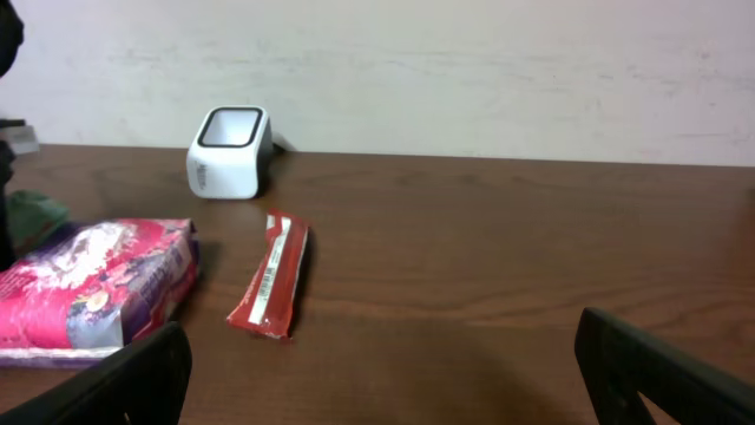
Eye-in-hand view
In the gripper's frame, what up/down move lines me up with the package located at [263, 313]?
Down 0.120 m.

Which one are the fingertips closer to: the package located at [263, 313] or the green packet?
The package.

